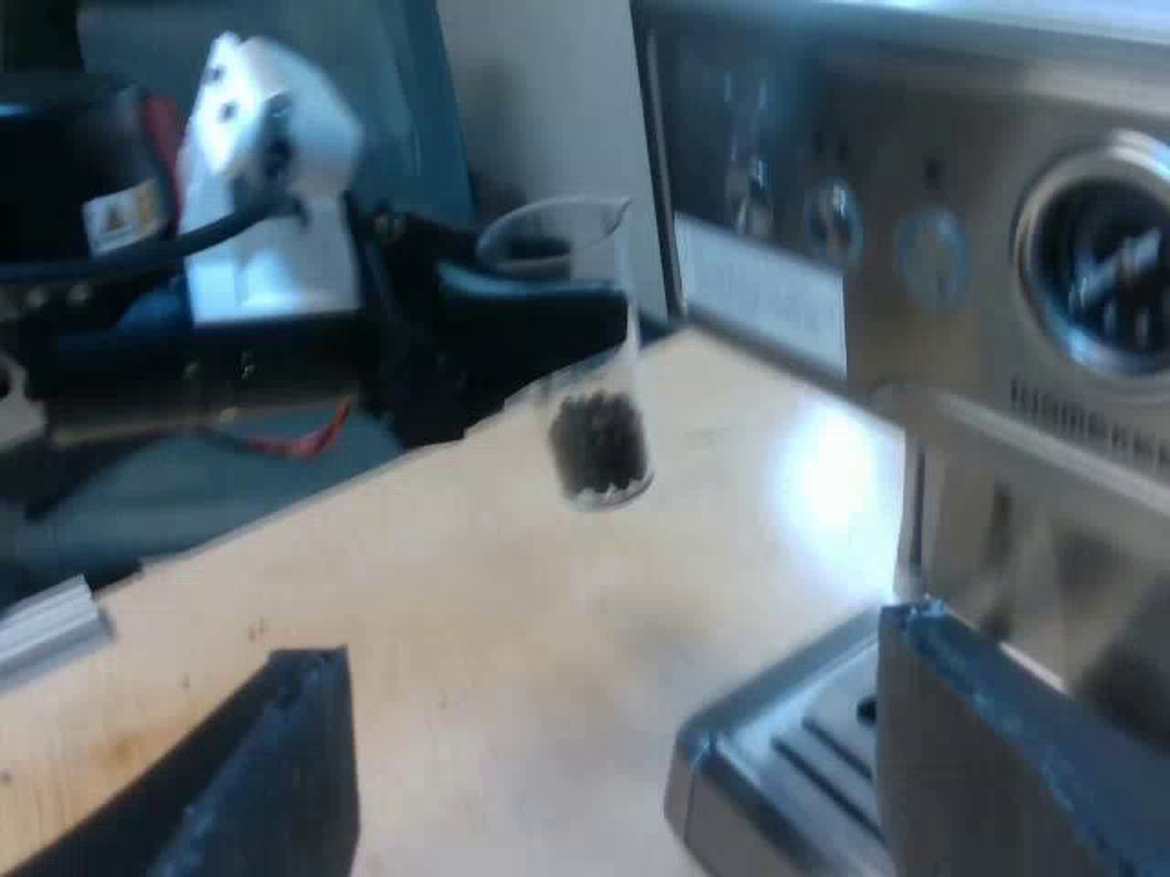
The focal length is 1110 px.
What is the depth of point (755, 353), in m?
0.318
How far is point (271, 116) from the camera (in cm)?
32.5
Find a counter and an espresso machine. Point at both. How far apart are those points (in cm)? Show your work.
Counter: pixel (459, 620), depth ≈ 60.3 cm
Espresso machine: pixel (1022, 276), depth ≈ 21.8 cm
Offset in the image plane ≈ 20.0 cm
Depth offset = 60.3 − 21.8 = 38.5 cm
Distance = √(offset in the image plane² + depth offset²) = √(20.0² + 38.5²) = 43.4 cm
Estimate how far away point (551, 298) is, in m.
0.374
